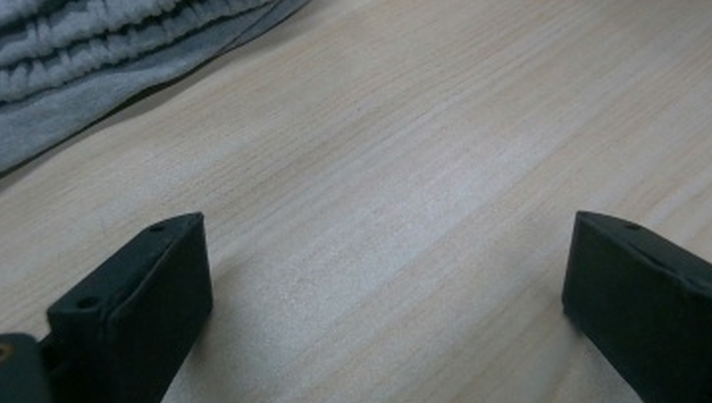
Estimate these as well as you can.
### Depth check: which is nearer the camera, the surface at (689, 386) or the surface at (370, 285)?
the surface at (689, 386)

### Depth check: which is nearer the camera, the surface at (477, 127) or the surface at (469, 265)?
the surface at (469, 265)

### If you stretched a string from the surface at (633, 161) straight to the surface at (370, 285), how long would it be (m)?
0.082 m

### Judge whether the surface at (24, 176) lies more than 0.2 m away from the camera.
nope

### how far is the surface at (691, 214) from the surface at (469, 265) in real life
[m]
0.062 m

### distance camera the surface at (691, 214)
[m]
0.111 m

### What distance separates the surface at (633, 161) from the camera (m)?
0.119 m

